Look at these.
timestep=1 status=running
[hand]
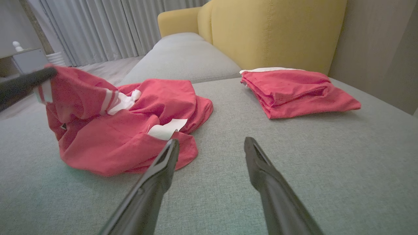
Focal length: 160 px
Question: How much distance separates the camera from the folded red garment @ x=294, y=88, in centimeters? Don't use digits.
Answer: twenty-six centimetres

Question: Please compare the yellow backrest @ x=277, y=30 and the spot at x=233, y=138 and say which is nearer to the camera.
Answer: the spot at x=233, y=138

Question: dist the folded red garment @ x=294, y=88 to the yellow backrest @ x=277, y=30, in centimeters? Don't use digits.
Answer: thirty-seven centimetres

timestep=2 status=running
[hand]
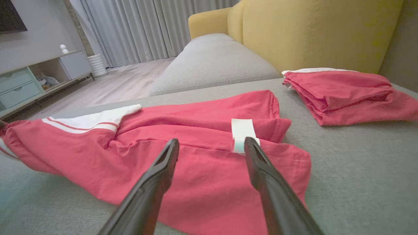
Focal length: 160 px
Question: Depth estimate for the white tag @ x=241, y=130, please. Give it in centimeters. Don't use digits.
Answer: eighteen centimetres

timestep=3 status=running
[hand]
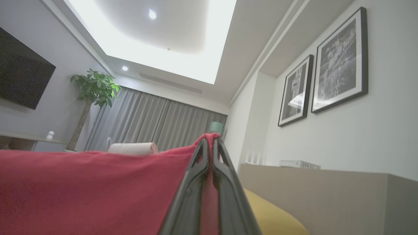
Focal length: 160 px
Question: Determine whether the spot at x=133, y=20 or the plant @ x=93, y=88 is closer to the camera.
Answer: the spot at x=133, y=20

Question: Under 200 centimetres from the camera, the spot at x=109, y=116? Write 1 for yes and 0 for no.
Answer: 0

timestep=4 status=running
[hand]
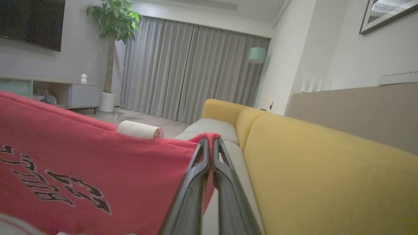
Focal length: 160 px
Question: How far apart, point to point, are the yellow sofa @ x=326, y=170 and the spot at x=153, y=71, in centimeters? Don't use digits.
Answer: three hundred seventy-two centimetres

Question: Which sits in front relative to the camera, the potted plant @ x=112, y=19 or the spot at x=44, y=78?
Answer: the spot at x=44, y=78

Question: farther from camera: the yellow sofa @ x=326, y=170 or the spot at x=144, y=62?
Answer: the spot at x=144, y=62

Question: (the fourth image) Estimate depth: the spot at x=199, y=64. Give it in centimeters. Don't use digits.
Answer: three hundred thirty-seven centimetres

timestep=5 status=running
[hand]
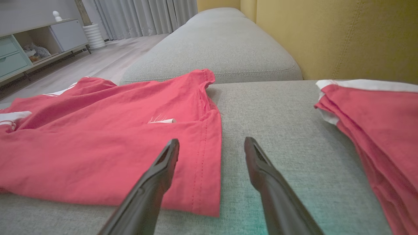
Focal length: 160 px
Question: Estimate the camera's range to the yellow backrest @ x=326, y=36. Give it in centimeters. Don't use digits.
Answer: thirty-six centimetres

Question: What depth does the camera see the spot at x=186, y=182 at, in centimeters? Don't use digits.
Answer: eleven centimetres

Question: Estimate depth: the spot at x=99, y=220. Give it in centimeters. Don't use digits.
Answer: eleven centimetres

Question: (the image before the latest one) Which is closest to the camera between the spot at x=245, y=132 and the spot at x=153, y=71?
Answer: the spot at x=245, y=132

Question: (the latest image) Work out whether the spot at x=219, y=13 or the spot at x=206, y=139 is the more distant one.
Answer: the spot at x=219, y=13

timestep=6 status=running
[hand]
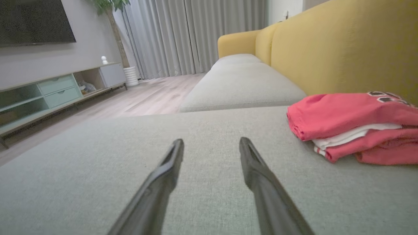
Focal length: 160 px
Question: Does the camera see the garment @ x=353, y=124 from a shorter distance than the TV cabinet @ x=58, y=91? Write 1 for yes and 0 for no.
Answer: 1

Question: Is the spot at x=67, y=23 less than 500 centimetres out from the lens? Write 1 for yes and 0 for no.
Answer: 1

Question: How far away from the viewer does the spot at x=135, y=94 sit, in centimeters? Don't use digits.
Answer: two hundred fifty-eight centimetres

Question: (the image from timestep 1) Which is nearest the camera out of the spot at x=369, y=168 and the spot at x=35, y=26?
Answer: the spot at x=369, y=168

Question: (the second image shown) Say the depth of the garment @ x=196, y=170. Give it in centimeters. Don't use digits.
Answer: sixteen centimetres

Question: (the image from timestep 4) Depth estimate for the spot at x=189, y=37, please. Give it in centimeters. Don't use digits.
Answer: three hundred twenty-nine centimetres

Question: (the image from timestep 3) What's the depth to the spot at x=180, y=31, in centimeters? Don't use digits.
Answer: two hundred twenty centimetres

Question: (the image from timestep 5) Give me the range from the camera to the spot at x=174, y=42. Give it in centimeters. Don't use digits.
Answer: sixty-four centimetres

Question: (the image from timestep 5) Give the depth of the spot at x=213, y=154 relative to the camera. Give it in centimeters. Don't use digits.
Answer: thirteen centimetres

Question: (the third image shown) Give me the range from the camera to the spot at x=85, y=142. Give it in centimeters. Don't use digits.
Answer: three hundred forty-six centimetres

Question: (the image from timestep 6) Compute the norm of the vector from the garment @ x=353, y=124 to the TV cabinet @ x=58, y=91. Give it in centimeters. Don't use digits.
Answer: two hundred fifty-one centimetres

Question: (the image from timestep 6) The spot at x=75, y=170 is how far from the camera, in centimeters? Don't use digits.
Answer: twenty-nine centimetres

